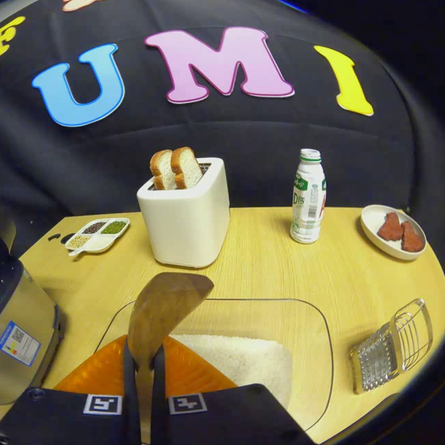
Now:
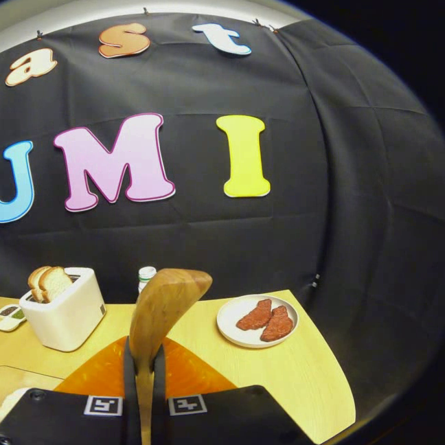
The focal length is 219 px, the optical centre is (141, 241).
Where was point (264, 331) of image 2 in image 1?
[402, 243]
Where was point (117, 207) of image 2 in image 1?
[230, 102]
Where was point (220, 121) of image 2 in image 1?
[317, 48]
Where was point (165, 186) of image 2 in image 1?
[284, 86]
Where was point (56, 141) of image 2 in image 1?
[148, 41]
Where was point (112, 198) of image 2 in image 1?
[226, 91]
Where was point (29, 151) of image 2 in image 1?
[114, 52]
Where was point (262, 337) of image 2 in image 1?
[404, 249]
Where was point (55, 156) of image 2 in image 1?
[149, 54]
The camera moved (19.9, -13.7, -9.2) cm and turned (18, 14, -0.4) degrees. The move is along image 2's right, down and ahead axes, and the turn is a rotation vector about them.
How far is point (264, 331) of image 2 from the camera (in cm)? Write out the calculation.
Same point in image 1: (402, 243)
Lens distortion: too large to triangulate
Estimated depth ≈ 39.7 cm
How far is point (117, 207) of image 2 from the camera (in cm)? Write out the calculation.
Same point in image 1: (230, 102)
Lens distortion: too large to triangulate
Estimated depth ≈ 68.1 cm
